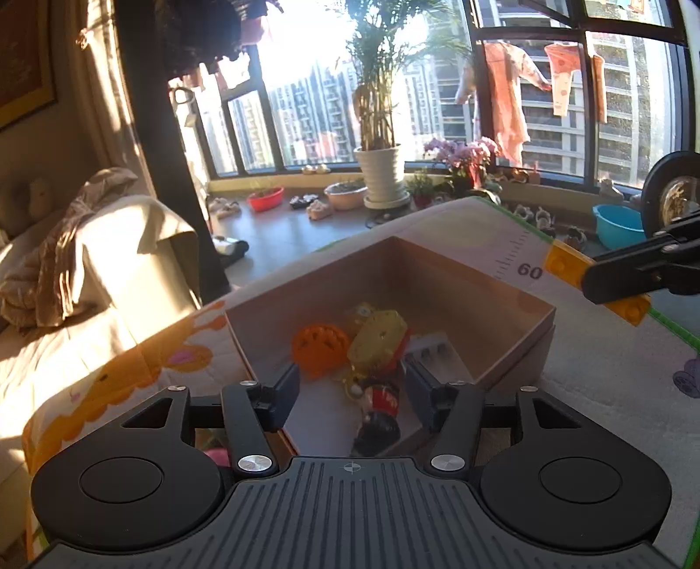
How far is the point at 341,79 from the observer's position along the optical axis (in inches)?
89.79

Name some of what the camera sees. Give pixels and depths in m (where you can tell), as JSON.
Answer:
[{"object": "yellow toy", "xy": [378, 342], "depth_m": 0.268}, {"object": "brick", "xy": [564, 267]}, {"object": "open cardboard box", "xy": [516, 288]}, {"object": "orange ball", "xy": [319, 347], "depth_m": 0.281}]

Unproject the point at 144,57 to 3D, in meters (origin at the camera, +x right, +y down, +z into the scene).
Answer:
(-0.794, -0.893, 0.828)

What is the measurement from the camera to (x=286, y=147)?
2.975 metres

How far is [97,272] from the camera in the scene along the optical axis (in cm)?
62.8

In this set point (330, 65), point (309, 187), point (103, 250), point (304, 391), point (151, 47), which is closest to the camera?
point (304, 391)

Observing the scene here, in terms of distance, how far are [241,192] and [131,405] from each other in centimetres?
338.4

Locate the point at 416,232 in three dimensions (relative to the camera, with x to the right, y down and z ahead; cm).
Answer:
(9.7, -8.4, 46.9)

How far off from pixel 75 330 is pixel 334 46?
8.269 feet

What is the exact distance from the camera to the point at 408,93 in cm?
191.1

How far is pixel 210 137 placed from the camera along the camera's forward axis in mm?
3432

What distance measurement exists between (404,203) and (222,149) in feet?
8.532

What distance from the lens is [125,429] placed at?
0.063m

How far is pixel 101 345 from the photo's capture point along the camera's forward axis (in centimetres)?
65.4

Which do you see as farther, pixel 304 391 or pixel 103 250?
pixel 103 250

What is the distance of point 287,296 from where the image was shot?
0.311 metres

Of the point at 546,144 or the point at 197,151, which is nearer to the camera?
the point at 546,144

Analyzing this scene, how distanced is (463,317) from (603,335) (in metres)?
0.146
